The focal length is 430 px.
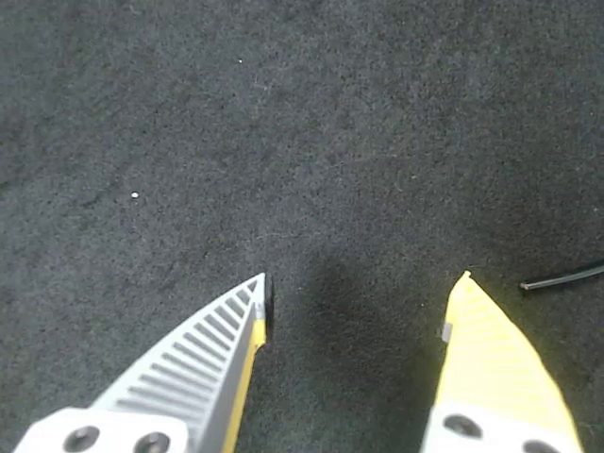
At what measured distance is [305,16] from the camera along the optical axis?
0.531 feet

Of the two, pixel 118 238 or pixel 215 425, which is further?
pixel 118 238

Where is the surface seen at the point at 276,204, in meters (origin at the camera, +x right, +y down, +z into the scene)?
(-0.006, -0.006, 0.159)

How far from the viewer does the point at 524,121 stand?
6.43 inches

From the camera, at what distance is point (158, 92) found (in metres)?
0.159

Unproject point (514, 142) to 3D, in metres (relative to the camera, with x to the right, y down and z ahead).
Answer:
(0.084, -0.029, 0.163)

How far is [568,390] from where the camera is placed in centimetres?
16.0

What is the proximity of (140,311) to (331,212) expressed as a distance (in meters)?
0.078

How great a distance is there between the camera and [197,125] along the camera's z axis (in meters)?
0.159

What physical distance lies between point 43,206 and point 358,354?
0.126 metres

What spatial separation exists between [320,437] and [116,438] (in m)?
0.104

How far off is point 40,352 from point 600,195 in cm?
21.5

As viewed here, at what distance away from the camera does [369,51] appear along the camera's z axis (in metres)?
0.162

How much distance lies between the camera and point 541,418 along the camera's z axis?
0.077m

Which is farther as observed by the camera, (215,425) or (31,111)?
(31,111)

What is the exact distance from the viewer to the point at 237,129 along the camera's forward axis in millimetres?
159

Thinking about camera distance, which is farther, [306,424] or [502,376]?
[306,424]

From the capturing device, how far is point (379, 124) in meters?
0.161

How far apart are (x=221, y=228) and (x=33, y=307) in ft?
0.237

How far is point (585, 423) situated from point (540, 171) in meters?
0.096

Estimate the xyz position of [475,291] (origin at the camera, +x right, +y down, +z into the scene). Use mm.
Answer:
(52, 20, 121)
